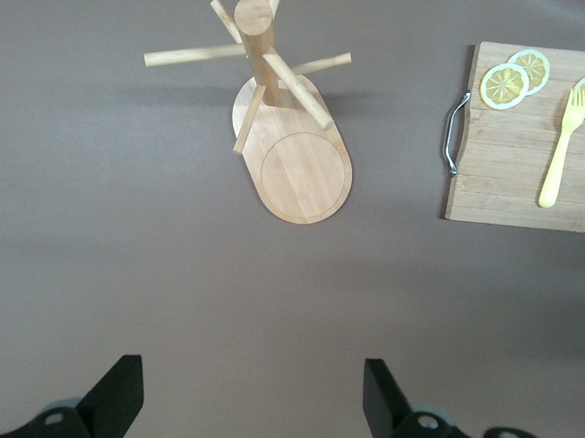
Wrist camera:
* **end effector tip to the thin peg at column 308, row 101 distance (centimetres):** 19.0
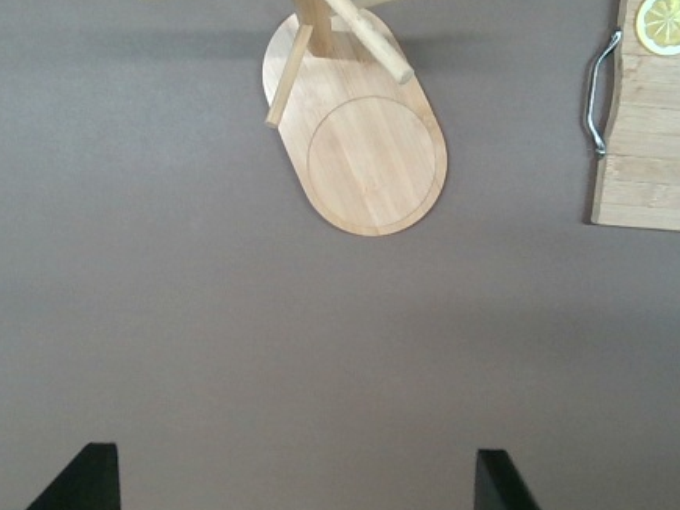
* **end effector tip to the thin peg at column 291, row 69 distance (centimetres):** 31.1
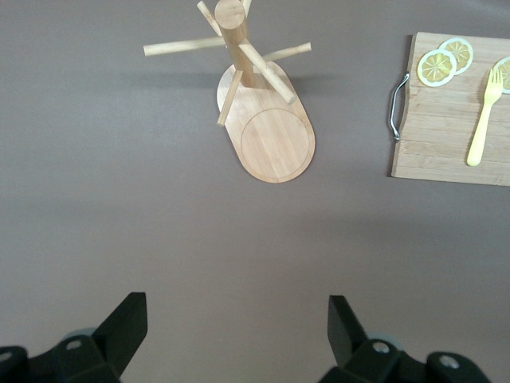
* **end effector tip to the thin peg at column 237, row 75 distance (centimetres):** 31.5
